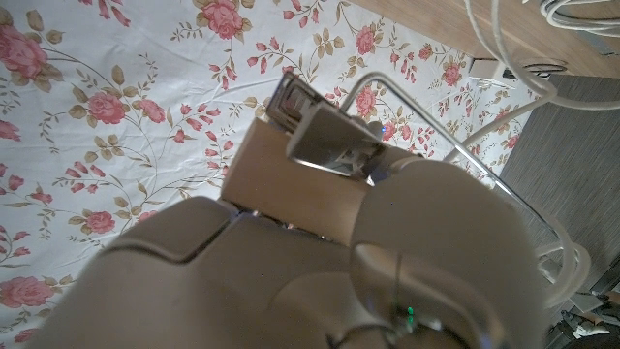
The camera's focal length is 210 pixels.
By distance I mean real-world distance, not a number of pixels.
A straight line from pixel <261, 24> to pixel <73, 196> would be 46.1 cm long.
Of pixel <542, 146> and pixel <520, 19>, the one farther from the camera is pixel <542, 146>.
In camera coordinates, pixel <511, 126> has a depth of 78.8 cm.
The distance separating pixel <79, 34> and pixel <511, 126> is roughly 116.8 cm.
